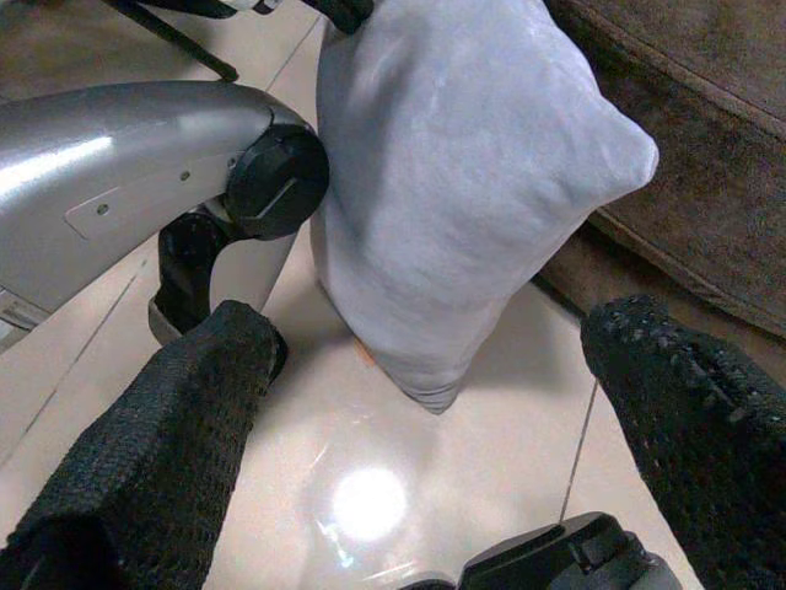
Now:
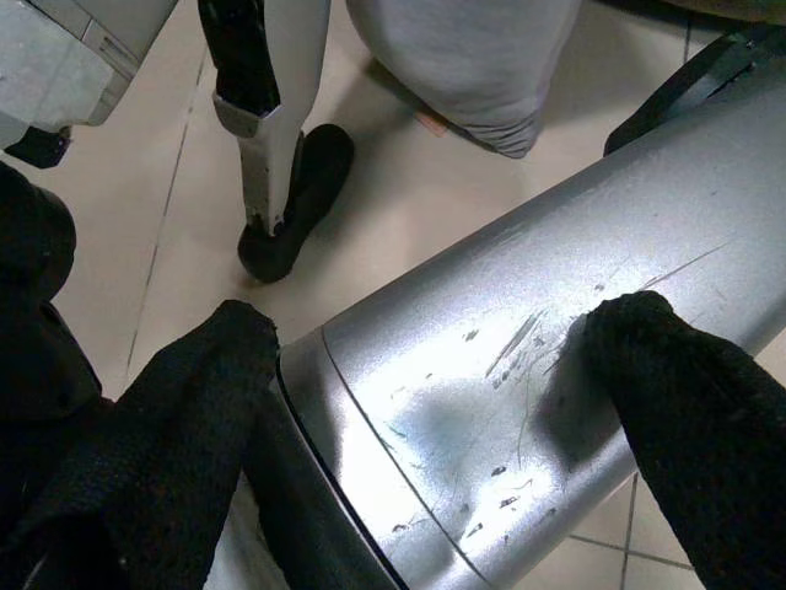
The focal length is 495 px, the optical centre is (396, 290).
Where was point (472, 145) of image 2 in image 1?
[394, 386]
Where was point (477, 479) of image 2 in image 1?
out of view
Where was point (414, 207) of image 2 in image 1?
[326, 429]
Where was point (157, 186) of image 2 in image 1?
[82, 331]
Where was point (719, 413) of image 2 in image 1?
on the gripper
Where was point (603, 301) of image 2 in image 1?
out of view
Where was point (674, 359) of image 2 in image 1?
on the gripper
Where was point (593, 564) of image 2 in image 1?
out of view
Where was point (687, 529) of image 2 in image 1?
on the gripper
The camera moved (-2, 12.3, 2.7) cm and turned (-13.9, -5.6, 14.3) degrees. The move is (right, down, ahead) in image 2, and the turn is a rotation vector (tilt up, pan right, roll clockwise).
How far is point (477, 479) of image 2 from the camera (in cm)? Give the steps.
In image 1: out of view, so can't triangulate
Depth: about 9.6 cm
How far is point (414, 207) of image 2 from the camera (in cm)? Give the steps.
In image 1: (326, 429)
Lens distortion: small
Without the rotation = (326, 429) rotated by (13.9, 5.6, -14.3) degrees = (397, 312)
Parallax in y = 312 - 207 = 105 px
Pixels from centre = 312 - 290 = 22 px
Depth = (focal length * move down - pixels from centre * move ahead) / parallax = (495 * 12.3 - 22 * 2.7) / 105 = (6088.5 - 59.4) / 105 = 6029.1 / 105 = 57.4 cm
